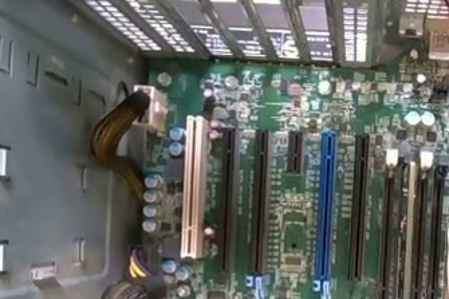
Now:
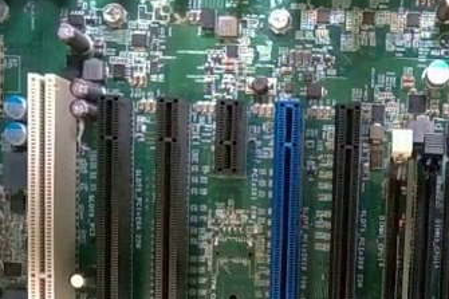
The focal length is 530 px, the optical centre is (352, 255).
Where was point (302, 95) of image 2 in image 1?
[336, 129]
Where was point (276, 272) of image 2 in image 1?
[320, 229]
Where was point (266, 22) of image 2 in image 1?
[316, 87]
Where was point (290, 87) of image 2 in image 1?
[329, 124]
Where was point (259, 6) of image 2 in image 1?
[312, 78]
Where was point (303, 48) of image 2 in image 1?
[337, 103]
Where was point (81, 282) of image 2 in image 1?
[210, 232]
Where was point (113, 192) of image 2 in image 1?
[229, 181]
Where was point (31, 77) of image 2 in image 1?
[189, 118]
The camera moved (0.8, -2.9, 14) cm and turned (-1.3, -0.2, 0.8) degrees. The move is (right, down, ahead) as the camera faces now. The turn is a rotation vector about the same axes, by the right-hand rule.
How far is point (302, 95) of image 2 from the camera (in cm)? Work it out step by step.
Match in image 1: (336, 129)
Lens distortion: small
Without the rotation = (336, 129) rotated by (1.3, 0.2, -0.8) degrees = (336, 116)
Shift in x = 336 - 302 = 34 px
Pixels from centre = 336 - 352 = -16 px
Depth = (focal length * move right - pixels from centre * move ahead) / shift = (530 * 0.8 - (-16) * 14) / 34 = (424 - (-224)) / 34 = 648 / 34 = 19.1 cm
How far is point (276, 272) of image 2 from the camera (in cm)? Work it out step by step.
Match in image 1: (320, 229)
Lens distortion: small
Without the rotation = (320, 229) rotated by (1.3, 0.2, -0.8) degrees = (321, 217)
Shift in y = 217 - 272 = -55 px
Pixels from centre = 217 - 255 = -38 px
Depth = (focal length * move down - pixels from centre * move ahead) / shift = (530 * (-2.9) - (-38) * 14) / (-55) = (-1537 - (-532)) / (-55) = -1005 / (-55) = 18.3 cm
